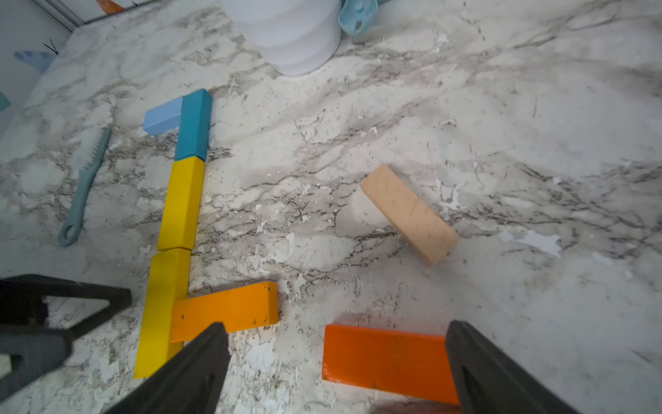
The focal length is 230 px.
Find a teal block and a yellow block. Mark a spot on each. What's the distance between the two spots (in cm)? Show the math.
Teal block: at (196, 105), depth: about 27.3 cm
Yellow block: at (178, 223), depth: about 21.9 cm
Gap in the image plane: about 12.6 cm
Depth gap = 27.3 - 21.9 = 5.4 cm
Distance = sqrt(gap in the image plane^2 + depth gap^2) = sqrt(12.6^2 + 5.4^2) = 13.7 cm
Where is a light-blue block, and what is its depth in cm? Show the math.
Location: (164, 117)
Edges: (159, 105), (170, 129)
Apparent size = sqrt((170 - 159)^2 + (129 - 105)^2) = 26 px
Real size: about 3.2 cm
Depth = focal length * real size / apparent size = 230 * 3.2 / 26 = 28.3 cm
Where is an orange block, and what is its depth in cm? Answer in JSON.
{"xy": [391, 361], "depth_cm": 13.6}
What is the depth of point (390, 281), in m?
0.165
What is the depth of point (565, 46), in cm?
18.8
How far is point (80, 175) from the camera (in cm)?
30.9
